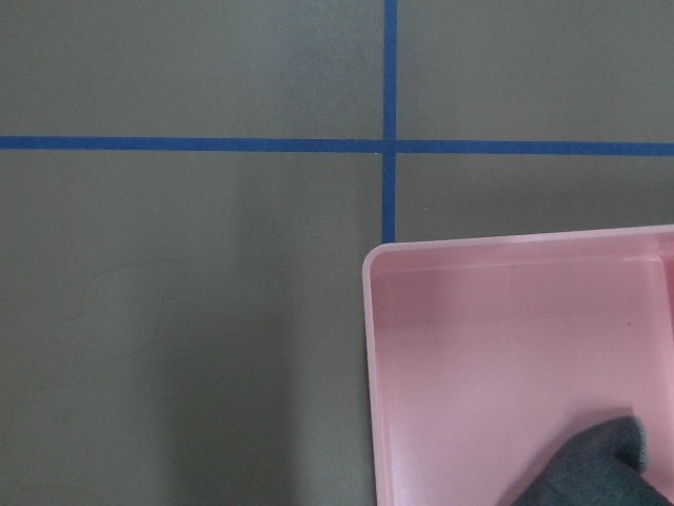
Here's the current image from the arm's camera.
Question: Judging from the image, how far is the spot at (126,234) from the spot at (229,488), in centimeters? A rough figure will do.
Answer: Roughly 20 centimeters.

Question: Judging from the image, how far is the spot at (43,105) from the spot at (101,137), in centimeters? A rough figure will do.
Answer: Roughly 5 centimeters.

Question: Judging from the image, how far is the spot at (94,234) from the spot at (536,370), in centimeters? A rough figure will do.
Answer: Roughly 35 centimeters.

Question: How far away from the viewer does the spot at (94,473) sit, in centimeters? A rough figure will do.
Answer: Roughly 35 centimeters.

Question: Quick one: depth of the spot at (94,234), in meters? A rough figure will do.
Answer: Roughly 0.37 meters.

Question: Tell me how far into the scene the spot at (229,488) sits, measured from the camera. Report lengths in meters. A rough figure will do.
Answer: Roughly 0.35 meters.

